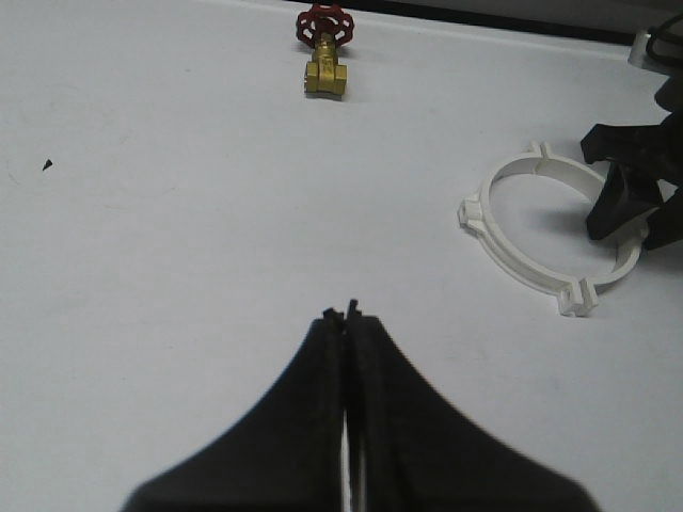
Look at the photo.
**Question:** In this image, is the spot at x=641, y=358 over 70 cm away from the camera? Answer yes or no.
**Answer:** no

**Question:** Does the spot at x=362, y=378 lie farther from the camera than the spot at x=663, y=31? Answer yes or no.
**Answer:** no

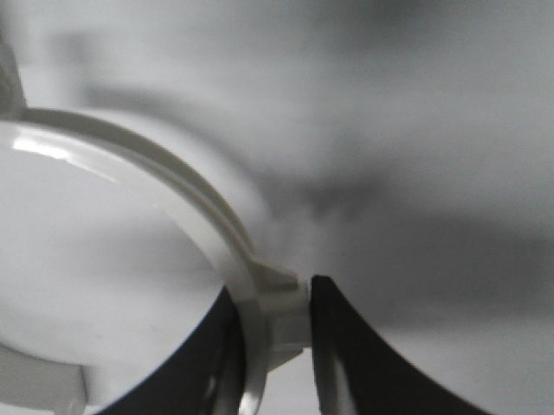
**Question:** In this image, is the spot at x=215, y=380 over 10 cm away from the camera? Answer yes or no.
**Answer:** no

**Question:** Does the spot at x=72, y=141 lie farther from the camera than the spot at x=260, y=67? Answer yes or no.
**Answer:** no

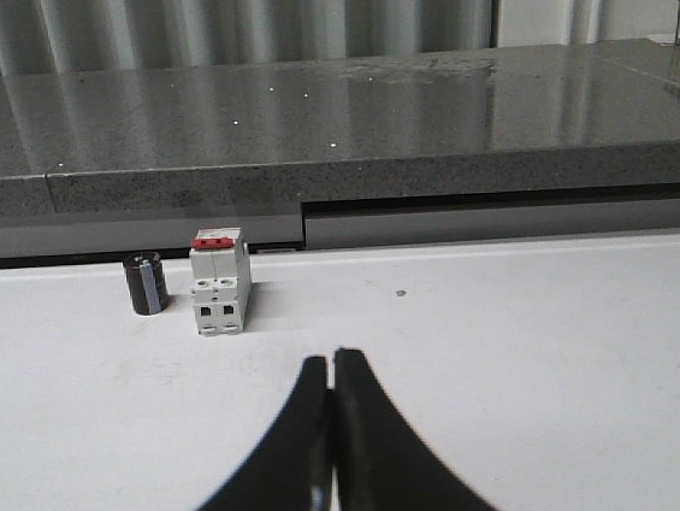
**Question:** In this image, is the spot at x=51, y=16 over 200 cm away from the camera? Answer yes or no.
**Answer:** no

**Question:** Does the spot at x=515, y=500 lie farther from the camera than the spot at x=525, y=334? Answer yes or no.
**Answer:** no

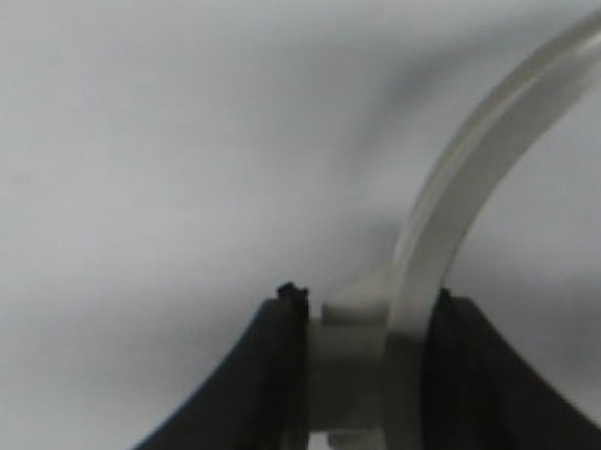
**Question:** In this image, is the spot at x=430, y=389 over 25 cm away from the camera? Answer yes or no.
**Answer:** no

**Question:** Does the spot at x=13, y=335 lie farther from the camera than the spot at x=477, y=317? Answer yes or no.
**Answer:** yes

